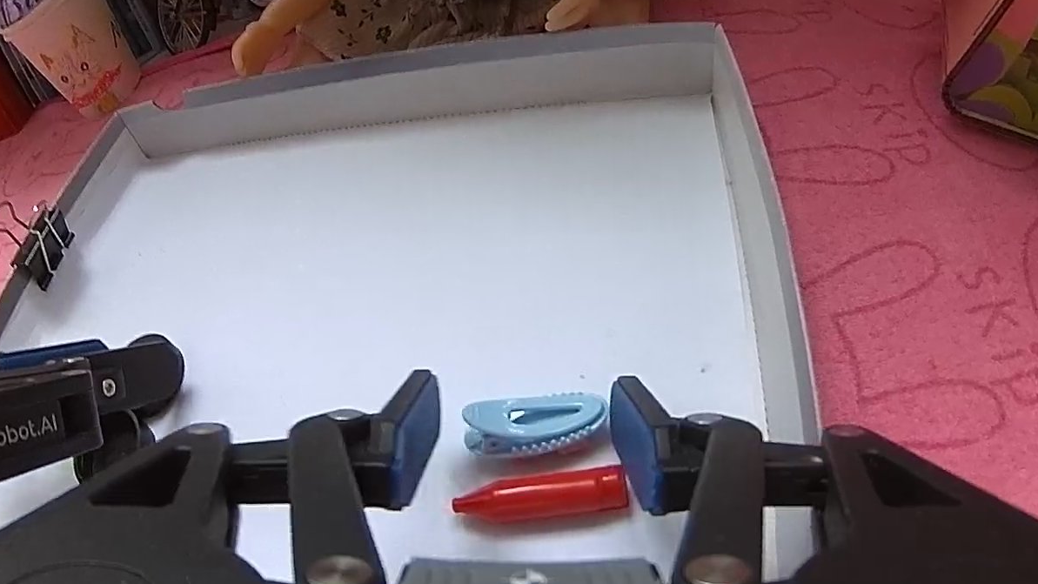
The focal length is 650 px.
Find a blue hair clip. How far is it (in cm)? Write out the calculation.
Position in the image: (535, 423)
Edge pixels: (533, 396), (538, 455)
Size in pixels = √((538 − 533)² + (455 − 396)²) = 59 px
Physical size ≈ 1.6 cm
Distance from the camera = focal length × physical size ÷ size in pixels = 650 × 1.6 ÷ 59 = 17.6 cm
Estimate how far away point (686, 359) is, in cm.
18.6
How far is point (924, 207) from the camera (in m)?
0.206
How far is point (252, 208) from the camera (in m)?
0.266
